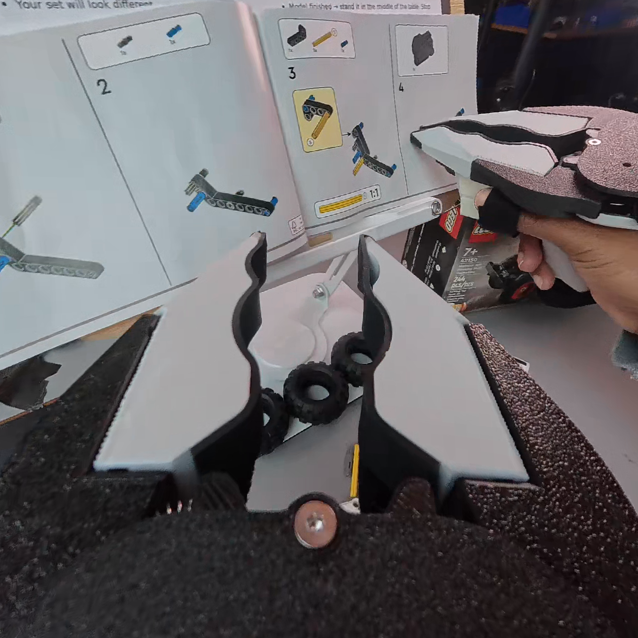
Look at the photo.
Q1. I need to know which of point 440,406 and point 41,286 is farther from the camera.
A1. point 41,286

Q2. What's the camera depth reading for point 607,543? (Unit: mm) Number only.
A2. 58

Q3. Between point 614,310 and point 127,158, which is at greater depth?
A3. point 614,310

